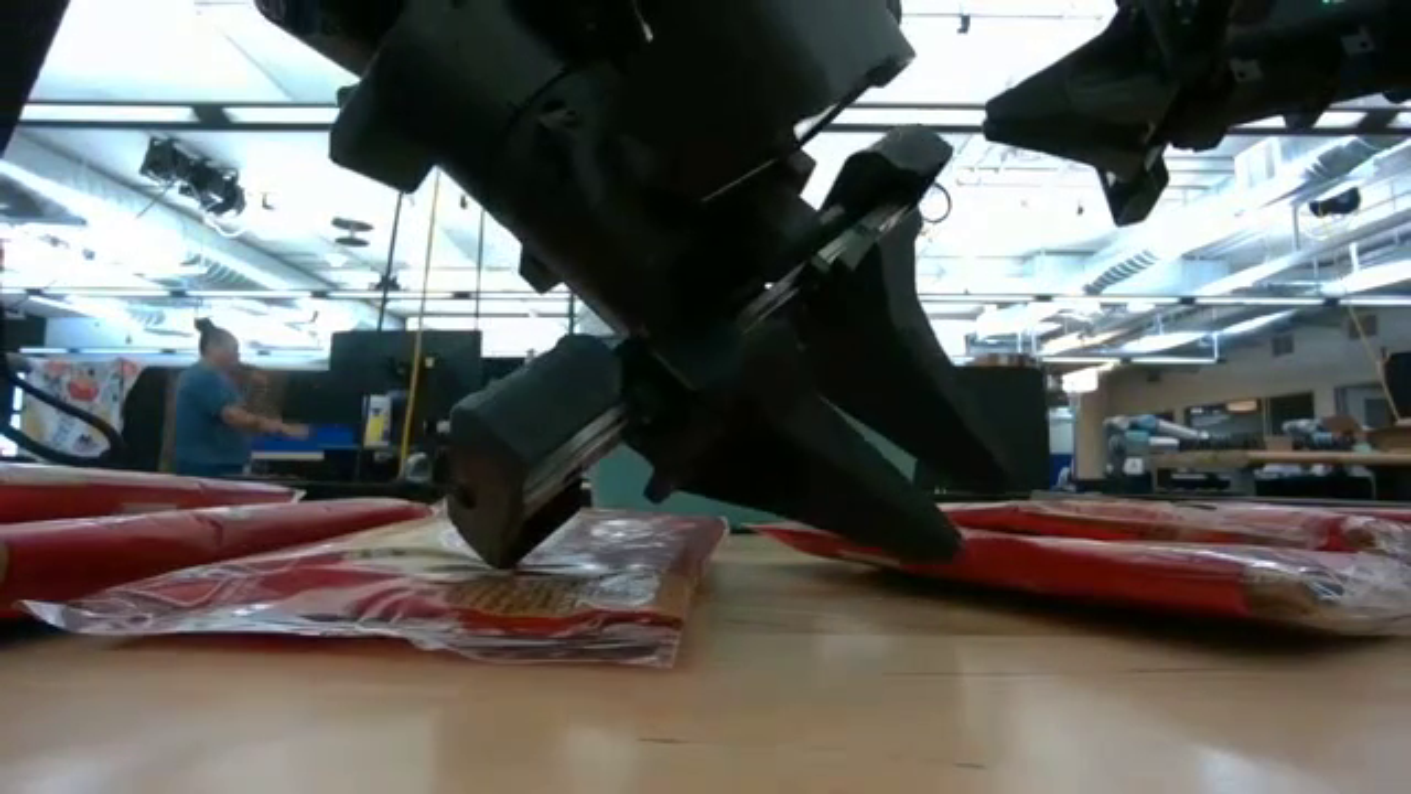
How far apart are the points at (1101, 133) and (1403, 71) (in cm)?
11.5
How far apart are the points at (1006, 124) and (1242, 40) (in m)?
0.100
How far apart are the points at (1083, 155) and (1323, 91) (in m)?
0.095
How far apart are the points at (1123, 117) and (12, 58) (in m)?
0.530
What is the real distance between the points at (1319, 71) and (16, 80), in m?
0.608
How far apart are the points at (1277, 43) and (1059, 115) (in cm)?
8.6
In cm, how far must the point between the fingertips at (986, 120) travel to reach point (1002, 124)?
1.0
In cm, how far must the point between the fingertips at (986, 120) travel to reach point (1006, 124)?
1.1
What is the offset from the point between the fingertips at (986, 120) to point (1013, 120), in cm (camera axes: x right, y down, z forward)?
0.8, 0.4, -1.1
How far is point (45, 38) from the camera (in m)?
0.356
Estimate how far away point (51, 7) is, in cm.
35.2
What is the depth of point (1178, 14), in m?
0.304
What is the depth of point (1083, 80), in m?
0.330
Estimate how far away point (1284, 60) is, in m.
0.308
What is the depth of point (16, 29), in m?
0.347
